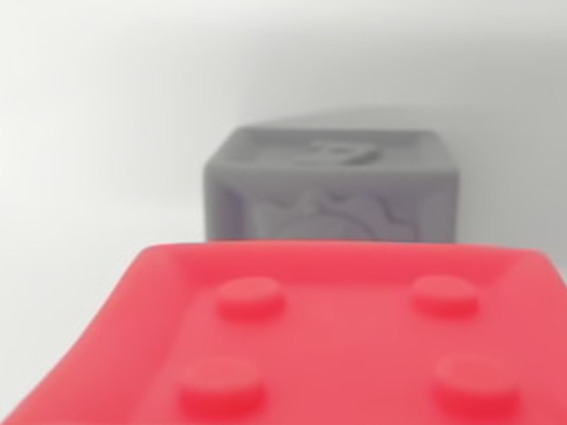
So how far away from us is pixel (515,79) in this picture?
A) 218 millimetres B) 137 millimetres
A
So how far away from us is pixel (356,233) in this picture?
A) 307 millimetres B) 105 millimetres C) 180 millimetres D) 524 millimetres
C
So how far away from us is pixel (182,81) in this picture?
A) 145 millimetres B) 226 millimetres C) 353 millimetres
B
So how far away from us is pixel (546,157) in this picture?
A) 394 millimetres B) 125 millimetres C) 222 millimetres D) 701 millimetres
C
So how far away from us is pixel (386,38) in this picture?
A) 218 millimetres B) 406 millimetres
A
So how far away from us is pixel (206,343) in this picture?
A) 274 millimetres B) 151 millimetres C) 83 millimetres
C
